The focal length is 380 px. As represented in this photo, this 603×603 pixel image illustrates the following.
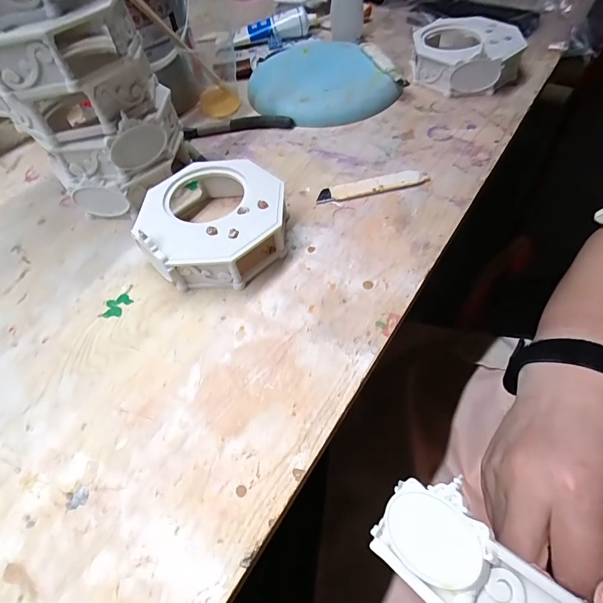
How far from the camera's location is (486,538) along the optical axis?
149mm

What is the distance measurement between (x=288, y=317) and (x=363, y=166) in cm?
18.7

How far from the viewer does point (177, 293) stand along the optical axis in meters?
0.295

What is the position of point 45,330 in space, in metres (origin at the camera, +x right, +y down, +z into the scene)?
(-0.194, 0.022, 0.285)

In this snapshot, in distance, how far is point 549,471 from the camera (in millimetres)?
186

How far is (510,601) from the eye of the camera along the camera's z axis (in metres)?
0.142

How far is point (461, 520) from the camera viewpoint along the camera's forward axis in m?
0.160

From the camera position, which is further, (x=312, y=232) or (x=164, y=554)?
(x=312, y=232)

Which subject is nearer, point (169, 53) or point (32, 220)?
point (32, 220)

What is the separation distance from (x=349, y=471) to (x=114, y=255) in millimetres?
312

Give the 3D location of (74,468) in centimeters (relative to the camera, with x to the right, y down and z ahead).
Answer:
(-13.5, 9.9, 22.4)

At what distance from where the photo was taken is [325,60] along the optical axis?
462 millimetres

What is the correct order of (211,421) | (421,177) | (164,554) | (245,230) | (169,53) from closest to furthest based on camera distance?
(164,554)
(211,421)
(245,230)
(421,177)
(169,53)

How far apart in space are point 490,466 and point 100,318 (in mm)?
285

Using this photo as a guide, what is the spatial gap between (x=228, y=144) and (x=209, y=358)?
0.263 meters

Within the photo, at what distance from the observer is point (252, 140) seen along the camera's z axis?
41.0 cm

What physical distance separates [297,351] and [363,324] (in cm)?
5.1

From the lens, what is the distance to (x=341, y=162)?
0.375 m

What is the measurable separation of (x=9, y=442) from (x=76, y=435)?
4.3 cm

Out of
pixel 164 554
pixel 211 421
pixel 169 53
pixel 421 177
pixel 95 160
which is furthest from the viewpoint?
pixel 169 53

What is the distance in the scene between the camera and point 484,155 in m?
0.364

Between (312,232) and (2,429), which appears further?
(312,232)

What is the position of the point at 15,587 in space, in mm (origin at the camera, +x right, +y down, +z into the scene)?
(-146, 146, 193)
